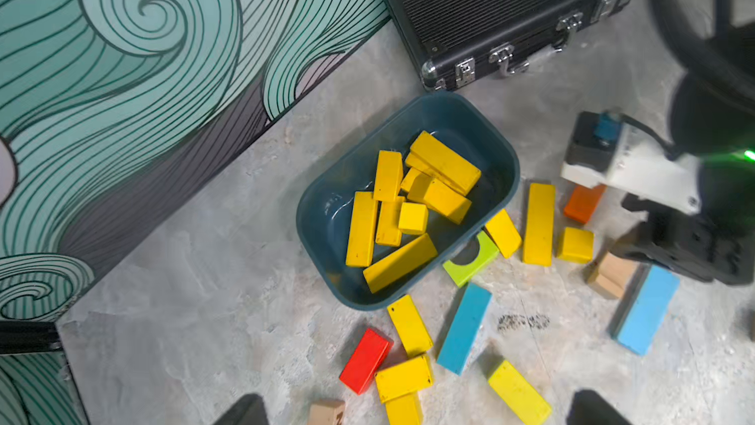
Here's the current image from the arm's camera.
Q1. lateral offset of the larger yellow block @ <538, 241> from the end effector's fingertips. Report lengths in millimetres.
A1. 137 millimetres right or so.

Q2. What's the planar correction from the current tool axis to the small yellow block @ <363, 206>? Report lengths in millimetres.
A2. It's 67 millimetres left and 103 millimetres down in the gripper's frame.

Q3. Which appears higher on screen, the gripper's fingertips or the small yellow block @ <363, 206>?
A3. In the image, the small yellow block @ <363, 206> appears higher than the gripper's fingertips.

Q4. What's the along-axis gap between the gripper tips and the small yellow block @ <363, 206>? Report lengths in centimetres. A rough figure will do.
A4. Something like 32 centimetres.

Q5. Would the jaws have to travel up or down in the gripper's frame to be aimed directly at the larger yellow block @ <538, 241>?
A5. Shift down.

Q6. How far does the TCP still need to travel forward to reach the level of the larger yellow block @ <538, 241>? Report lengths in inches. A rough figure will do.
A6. About 10 inches, forward only.

